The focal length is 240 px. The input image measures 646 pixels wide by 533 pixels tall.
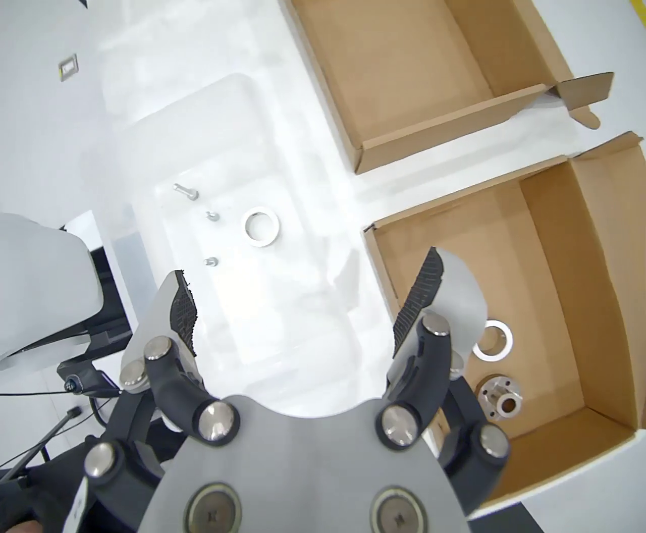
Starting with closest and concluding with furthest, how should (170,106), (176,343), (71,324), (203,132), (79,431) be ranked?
(176,343)
(170,106)
(203,132)
(71,324)
(79,431)

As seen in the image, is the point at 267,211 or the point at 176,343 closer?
the point at 176,343

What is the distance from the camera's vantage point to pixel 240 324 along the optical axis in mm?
318

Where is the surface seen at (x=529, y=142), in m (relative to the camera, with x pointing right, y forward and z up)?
(0.284, 0.286, 0.150)

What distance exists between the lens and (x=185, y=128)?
0.867 ft

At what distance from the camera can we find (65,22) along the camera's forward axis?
1.114m

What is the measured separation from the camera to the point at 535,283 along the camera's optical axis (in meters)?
0.283

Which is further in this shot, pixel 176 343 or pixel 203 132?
pixel 203 132

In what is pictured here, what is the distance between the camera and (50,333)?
301mm

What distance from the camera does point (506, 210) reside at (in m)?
0.287

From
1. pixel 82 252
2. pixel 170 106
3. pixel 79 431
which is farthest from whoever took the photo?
pixel 79 431

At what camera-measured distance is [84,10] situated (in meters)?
1.112

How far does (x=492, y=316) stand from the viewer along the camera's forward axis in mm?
287

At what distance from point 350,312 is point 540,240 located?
0.839 feet

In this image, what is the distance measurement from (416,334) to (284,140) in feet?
0.990

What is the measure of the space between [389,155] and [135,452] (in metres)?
0.309

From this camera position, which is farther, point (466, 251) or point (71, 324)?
point (71, 324)

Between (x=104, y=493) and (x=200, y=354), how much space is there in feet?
0.959

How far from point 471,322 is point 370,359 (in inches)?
9.68

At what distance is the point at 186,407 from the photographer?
6.3 centimetres

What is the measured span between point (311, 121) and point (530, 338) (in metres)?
0.391

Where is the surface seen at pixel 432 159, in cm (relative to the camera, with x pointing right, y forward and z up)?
(15.6, 29.7, 12.6)

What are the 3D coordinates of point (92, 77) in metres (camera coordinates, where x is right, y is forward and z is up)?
(-1.039, 1.090, 0.879)
